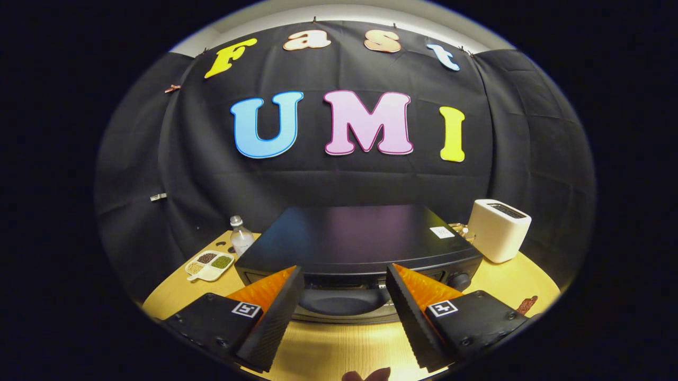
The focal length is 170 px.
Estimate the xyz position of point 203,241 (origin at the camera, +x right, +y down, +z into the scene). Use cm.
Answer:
(-69.0, 24.8, 61.6)

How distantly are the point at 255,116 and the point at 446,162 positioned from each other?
0.846 meters

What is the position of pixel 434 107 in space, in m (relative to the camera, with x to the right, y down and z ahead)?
(0.397, -0.456, 0.591)

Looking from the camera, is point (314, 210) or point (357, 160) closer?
point (314, 210)

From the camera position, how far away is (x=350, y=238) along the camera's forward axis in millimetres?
229

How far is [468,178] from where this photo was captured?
0.691 meters

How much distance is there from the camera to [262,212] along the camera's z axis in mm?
678

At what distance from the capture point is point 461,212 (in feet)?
2.402

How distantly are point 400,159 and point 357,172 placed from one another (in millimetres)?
183

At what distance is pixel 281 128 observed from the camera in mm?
591

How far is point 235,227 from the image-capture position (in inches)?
12.47

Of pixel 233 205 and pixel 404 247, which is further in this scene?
pixel 233 205

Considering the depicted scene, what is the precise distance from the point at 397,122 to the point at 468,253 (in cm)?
61.2

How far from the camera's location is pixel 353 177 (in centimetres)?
66.0

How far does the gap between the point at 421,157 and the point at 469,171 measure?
30.2 centimetres

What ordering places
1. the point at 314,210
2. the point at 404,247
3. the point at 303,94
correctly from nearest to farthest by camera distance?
1. the point at 404,247
2. the point at 314,210
3. the point at 303,94

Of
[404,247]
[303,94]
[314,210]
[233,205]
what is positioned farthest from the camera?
[233,205]

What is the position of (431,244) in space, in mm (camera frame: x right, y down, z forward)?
(115, 71, 200)

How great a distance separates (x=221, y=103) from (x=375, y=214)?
0.842 meters

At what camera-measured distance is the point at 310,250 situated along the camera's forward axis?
202 millimetres

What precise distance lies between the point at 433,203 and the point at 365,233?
593 millimetres

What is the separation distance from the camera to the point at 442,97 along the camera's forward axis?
57.6 cm
